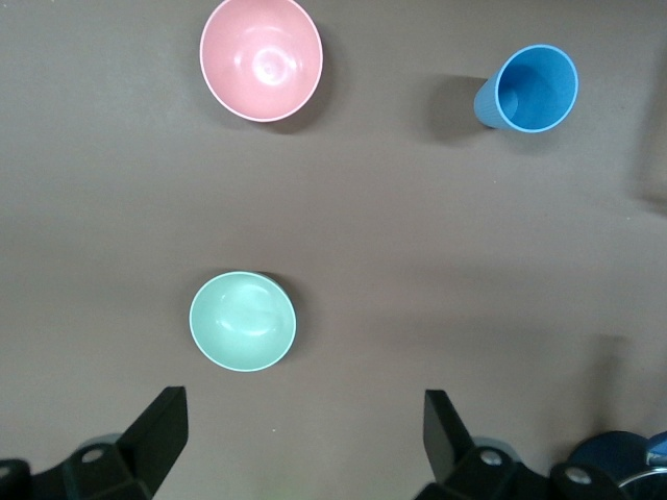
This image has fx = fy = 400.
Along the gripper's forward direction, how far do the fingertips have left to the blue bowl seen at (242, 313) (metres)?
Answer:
About 0.392 m.
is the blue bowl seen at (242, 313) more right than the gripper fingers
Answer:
no
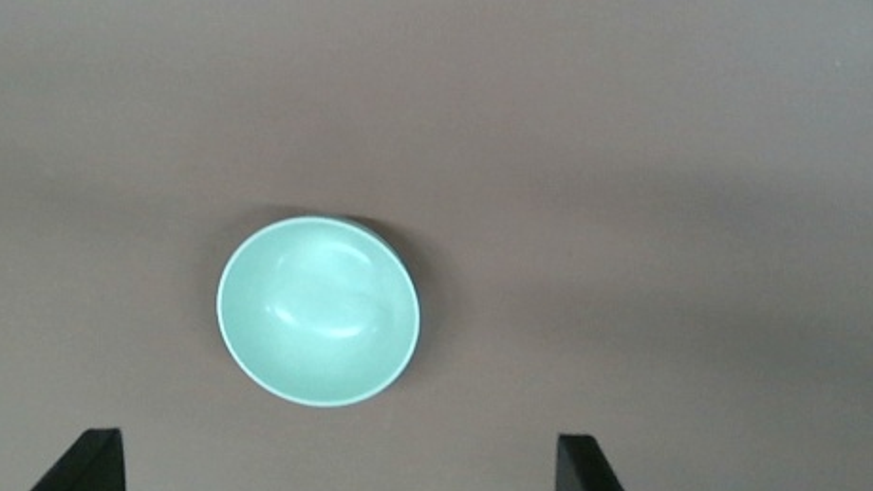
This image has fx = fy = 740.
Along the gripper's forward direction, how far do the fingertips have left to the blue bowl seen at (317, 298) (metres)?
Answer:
About 0.368 m.
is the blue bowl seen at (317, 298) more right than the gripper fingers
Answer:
no
